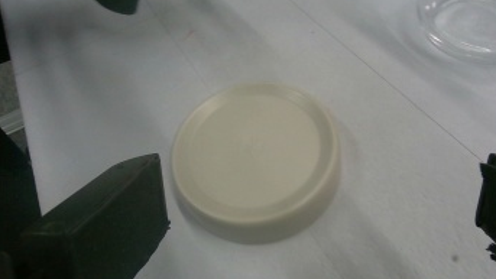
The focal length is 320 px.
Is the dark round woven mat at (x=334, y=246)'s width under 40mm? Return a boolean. Not visible.
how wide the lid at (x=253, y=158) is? ~78mm.
